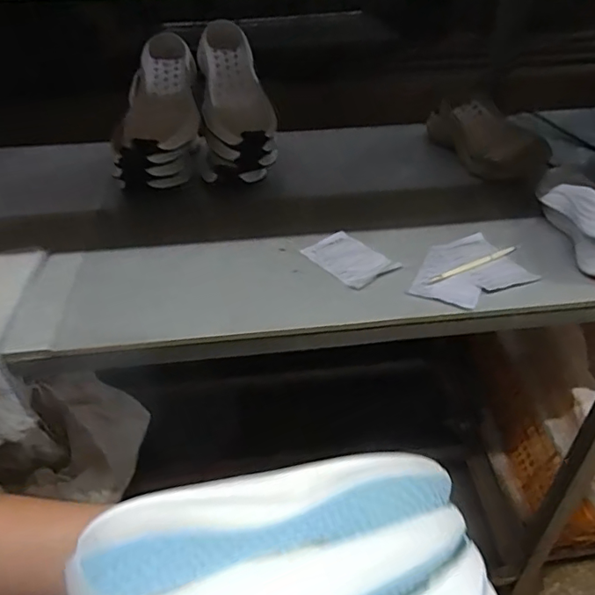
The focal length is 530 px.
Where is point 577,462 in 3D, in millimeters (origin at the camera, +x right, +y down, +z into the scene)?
(504, 297, 946)

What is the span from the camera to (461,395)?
56.90 inches

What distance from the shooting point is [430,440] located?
149.0cm

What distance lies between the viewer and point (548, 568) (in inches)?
52.28

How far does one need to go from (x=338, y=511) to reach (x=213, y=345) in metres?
0.36

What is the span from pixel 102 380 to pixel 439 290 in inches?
43.42

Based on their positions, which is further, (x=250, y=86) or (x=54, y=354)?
(x=250, y=86)

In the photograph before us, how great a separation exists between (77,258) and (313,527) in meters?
0.59

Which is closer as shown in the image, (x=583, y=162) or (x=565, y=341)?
(x=583, y=162)

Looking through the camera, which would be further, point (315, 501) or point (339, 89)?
point (339, 89)

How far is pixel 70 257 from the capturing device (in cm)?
75.6

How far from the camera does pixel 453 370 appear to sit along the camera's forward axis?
1.43 metres

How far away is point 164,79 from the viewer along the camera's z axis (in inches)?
35.93

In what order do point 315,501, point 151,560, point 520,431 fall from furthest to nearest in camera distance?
1. point 520,431
2. point 315,501
3. point 151,560

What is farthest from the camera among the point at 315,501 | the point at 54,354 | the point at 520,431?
the point at 520,431

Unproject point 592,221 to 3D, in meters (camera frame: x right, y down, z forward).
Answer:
(0.363, -0.094, 0.647)

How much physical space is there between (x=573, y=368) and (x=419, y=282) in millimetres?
684

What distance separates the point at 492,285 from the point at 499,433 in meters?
0.88

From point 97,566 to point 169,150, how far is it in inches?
26.69

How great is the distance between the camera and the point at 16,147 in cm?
113.6

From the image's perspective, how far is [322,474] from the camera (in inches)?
12.40

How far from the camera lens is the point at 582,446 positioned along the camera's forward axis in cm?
93.6

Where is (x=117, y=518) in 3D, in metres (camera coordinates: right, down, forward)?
(-0.100, 0.123, 0.292)
